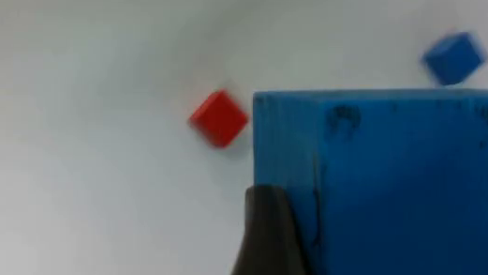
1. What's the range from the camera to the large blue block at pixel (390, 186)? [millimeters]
89 mm
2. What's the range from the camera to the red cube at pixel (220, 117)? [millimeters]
394 mm
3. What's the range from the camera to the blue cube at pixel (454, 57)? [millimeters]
438 mm
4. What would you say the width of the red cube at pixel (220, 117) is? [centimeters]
3.4 cm
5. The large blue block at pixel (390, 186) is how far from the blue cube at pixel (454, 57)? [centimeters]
38.8 cm
